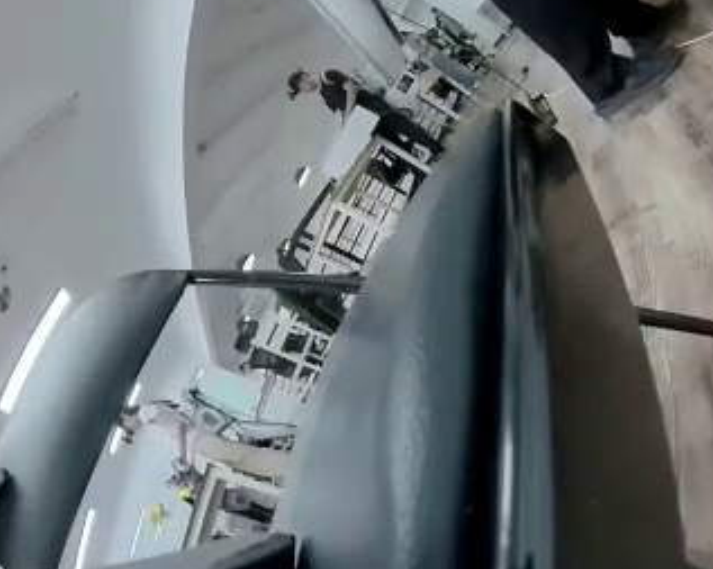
The spot at (x=174, y=259) is at a depth of 4.7 m.
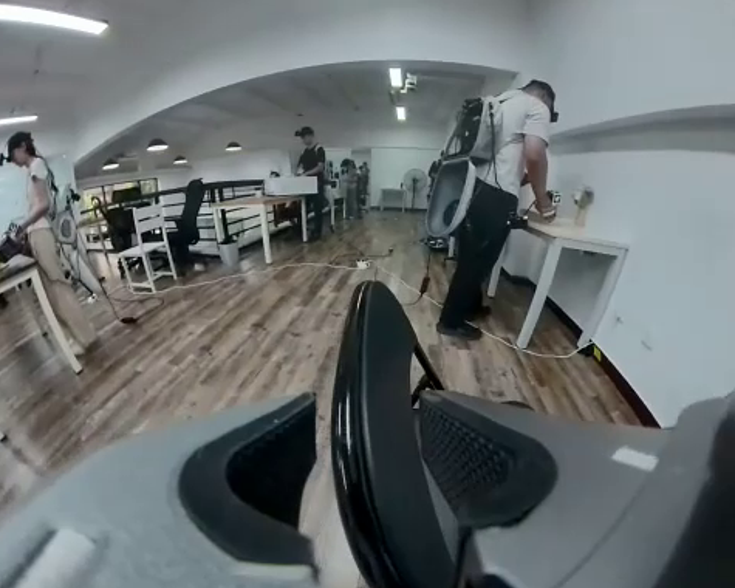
The spot at (x=482, y=191) is at a depth of 1.1 m.
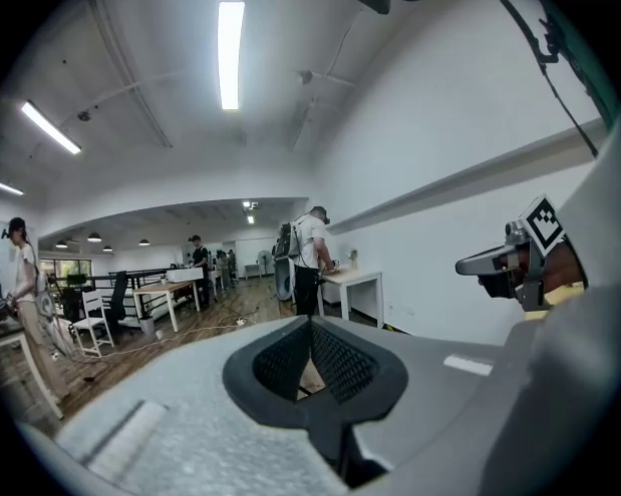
The spot at (x=399, y=200) is at a depth of 1.4 m.
